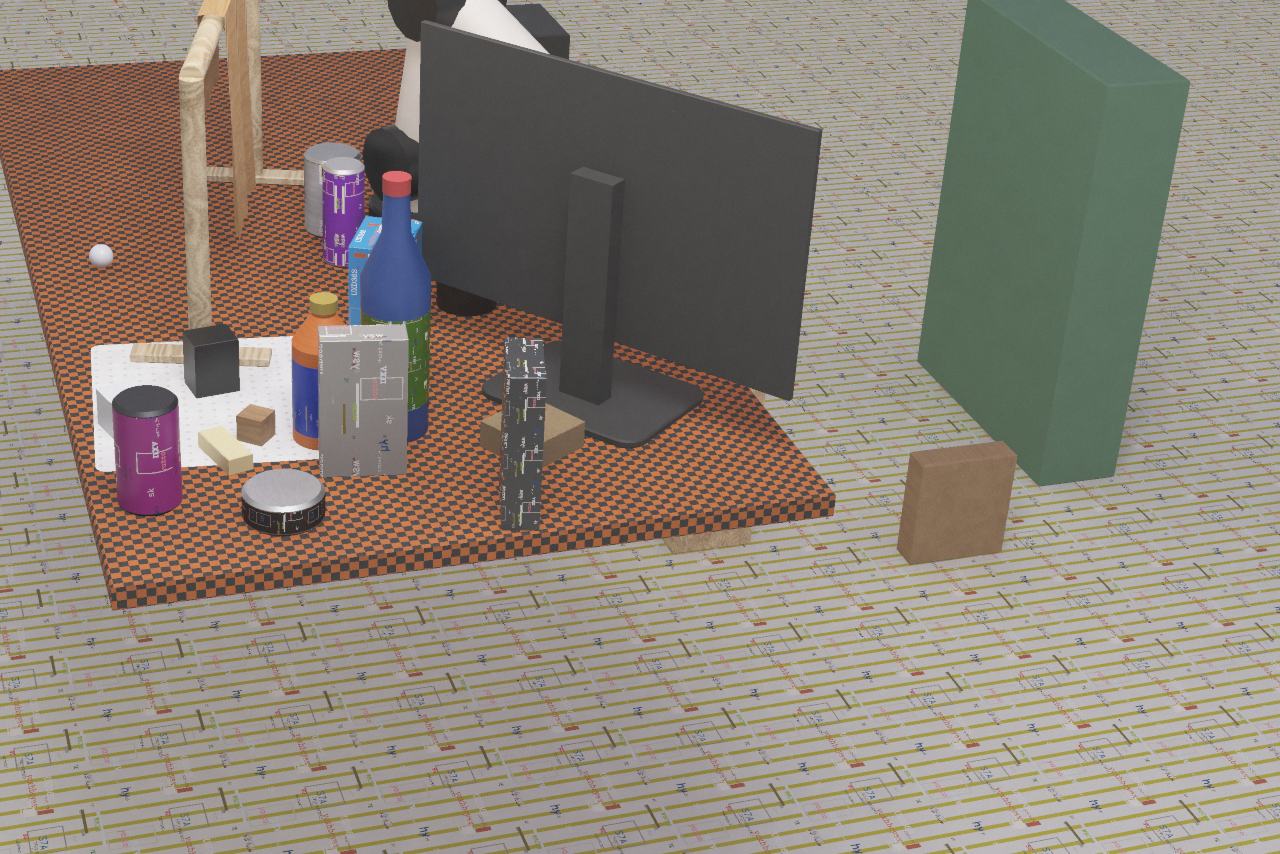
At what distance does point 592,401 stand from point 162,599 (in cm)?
57.6

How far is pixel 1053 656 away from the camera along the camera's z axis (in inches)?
142.13

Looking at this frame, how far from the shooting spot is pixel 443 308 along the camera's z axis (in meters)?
2.707

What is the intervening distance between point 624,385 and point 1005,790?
110.7 cm

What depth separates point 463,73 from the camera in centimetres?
245.2

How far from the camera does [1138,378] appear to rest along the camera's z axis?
4.529m

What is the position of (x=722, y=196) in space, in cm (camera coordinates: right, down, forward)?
(8.8, -24.5, 232.9)

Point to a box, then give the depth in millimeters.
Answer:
[362, 400], 2299 millimeters

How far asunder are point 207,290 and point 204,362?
0.098 m

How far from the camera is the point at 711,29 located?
6.331m

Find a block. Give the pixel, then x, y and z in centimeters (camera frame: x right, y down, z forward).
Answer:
(225, 450), at (-44.2, 2.5, 233.2)

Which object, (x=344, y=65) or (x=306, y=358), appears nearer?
(x=306, y=358)

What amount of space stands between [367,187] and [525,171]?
62.9cm

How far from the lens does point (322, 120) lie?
3.245 metres

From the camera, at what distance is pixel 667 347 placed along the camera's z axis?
2.446 m

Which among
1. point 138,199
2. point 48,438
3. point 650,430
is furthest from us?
point 48,438

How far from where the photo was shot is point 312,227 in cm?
287.0

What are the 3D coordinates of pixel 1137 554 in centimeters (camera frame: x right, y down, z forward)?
(88.9, 22.8, 391.2)

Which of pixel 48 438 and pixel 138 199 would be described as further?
pixel 48 438
